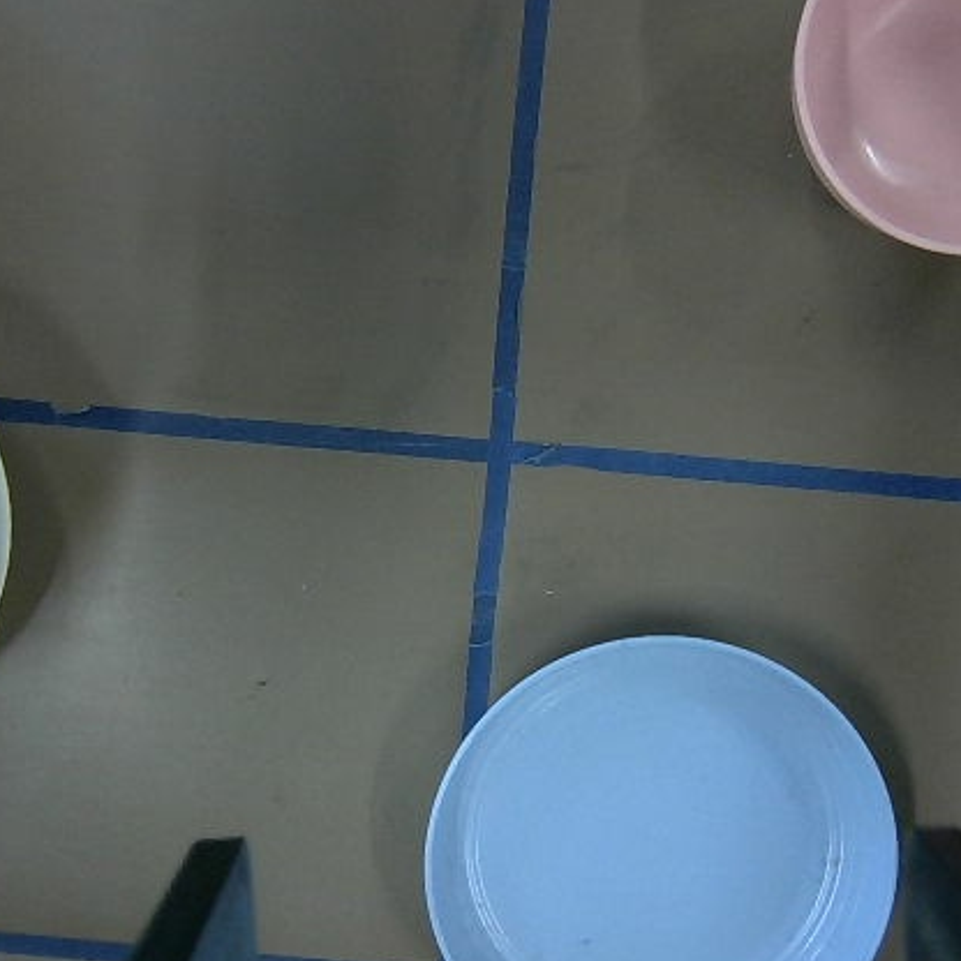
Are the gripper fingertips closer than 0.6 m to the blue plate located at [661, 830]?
Yes

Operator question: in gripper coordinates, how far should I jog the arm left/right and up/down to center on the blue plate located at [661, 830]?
Right 0.062 m, then down 0.135 m

